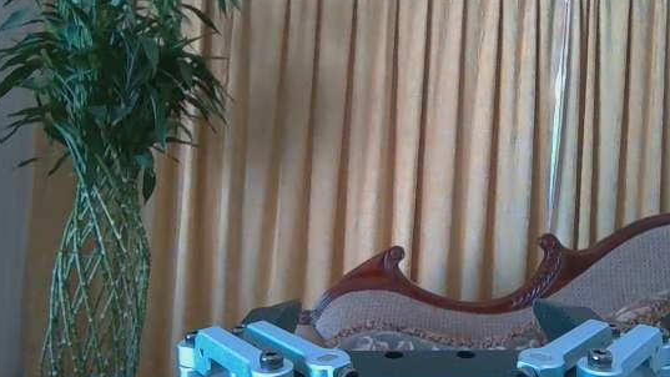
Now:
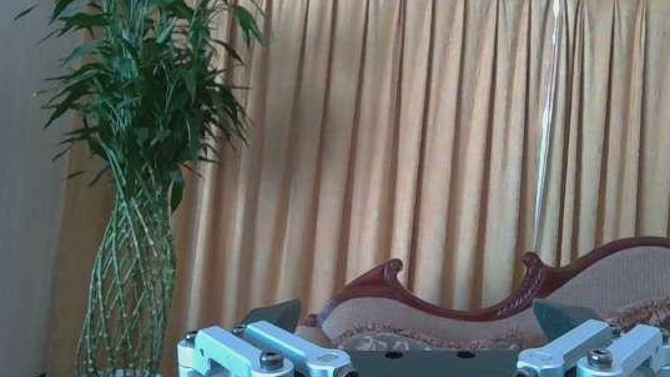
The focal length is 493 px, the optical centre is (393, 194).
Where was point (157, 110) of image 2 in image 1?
[117, 85]
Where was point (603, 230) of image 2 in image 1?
[624, 207]
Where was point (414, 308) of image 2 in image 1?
[418, 301]
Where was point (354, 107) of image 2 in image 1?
[347, 80]
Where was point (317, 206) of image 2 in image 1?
[309, 190]
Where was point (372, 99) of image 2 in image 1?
[366, 70]
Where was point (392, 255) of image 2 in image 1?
[393, 241]
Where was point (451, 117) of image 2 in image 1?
[453, 88]
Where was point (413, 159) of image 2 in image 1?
[413, 135]
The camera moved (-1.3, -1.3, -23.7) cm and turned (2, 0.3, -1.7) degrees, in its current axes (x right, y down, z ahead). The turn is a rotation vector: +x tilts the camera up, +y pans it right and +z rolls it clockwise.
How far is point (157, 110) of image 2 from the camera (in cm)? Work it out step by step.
Same point in image 1: (117, 85)
Lens distortion: small
Without the rotation = (117, 85) rotated by (-2, -0.3, 1.7) degrees = (119, 95)
Parallax in x = 119 - 157 = -38 px
Pixels from centre = 119 - 393 = -274 px
Depth = (focal length * move right - pixels from centre * move ahead) / parallax = (493 * (-1.3) - (-274) * (-23.7)) / (-38) = (-640.9 - 6493.8) / (-38) = -7134.7 / (-38) = 187.8 cm
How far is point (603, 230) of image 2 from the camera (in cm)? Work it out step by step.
Same point in image 1: (624, 207)
Lens distortion: small
Without the rotation = (624, 207) rotated by (-2, -0.3, 1.7) degrees = (621, 231)
Parallax in x = 621 - 603 = 18 px
Pixels from centre = 621 - 393 = 228 px
Depth = (focal length * move right - pixels from centre * move ahead) / parallax = (493 * (-1.3) - 228 * (-23.7)) / 18 = (-640.9 - (-5403.6)) / 18 = 4762.7 / 18 = 264.6 cm
